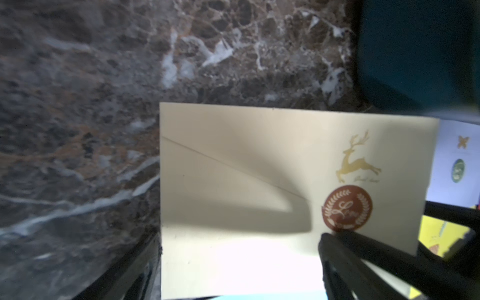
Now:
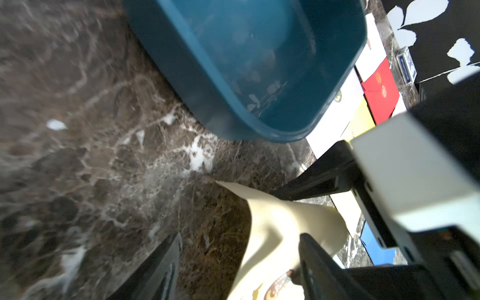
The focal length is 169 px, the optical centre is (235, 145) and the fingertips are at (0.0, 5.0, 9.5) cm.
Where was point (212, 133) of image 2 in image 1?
[353, 80]
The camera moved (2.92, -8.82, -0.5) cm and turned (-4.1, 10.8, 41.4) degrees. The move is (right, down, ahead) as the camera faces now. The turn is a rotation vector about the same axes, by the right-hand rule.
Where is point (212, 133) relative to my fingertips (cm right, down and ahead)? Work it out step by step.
In image 1: (353, 80)
Lens distortion: small
Without the rotation = (353, 80) rotated by (4.1, -10.8, -41.4) degrees = (246, 22)
Parallax in y = 22 - 133 = -111 px
Pixels from centre = 22 - 145 = -123 px
Depth = (focal length · move down - pixels from centre · move ahead) / parallax = (169 · (-8.82) - (-123) · (-0.5)) / (-111) = (-1490.58 - 61.5) / (-111) = -1552.08 / (-111) = 14.0 cm
Right of the camera = (x - centre x) · depth / focal length = (212 - 235) · 14.0 / 169 = -1.9 cm
Down from the camera = (y - centre y) · depth / focal length = (133 - 145) · 14.0 / 169 = -1.0 cm
Offset = (right, down, depth) - fingertips = (-1.9, -1.0, 14.0) - (0.0, 5.0, 9.5) = (-1.9, -6.0, 4.5) cm
If I closed now, would that point be between the fingertips? no
